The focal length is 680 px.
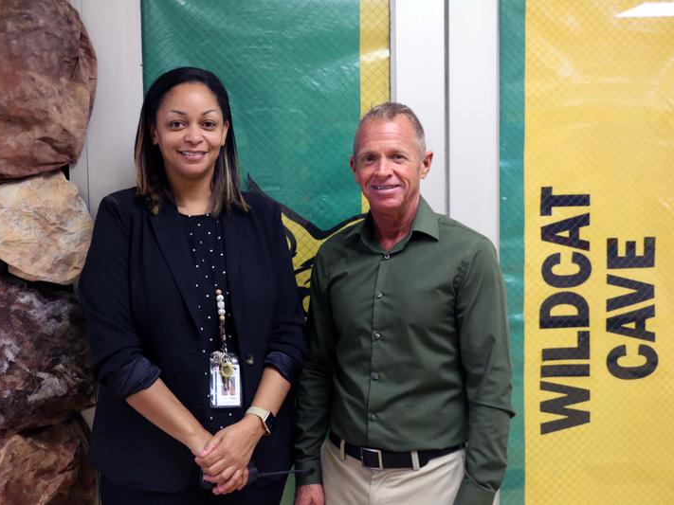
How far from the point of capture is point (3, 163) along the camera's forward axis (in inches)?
68.7

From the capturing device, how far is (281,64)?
6.67 feet

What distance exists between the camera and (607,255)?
2079mm

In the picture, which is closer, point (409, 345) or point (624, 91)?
point (409, 345)

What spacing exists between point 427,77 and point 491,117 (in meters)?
0.23

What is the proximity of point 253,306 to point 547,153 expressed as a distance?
41.4 inches

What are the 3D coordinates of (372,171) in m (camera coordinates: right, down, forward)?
(0.08, -0.19, 1.56)

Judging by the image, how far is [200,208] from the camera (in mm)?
1657

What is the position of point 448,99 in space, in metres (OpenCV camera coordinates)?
(0.33, -0.46, 2.04)

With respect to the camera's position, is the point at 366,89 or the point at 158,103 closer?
the point at 158,103

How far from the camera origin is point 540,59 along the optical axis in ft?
6.77

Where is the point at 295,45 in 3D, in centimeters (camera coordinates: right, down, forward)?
(-12, -62, 204)

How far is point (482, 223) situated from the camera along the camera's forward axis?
2074 mm

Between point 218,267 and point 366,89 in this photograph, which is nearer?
point 218,267

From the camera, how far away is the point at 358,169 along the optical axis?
1.60 metres

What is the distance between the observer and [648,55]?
2.07 m

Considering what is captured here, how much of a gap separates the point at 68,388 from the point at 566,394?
1446 millimetres

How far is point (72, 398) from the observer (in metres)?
1.86

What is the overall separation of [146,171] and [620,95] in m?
1.41

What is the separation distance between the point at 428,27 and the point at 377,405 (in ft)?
3.71

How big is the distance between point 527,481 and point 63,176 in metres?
1.64
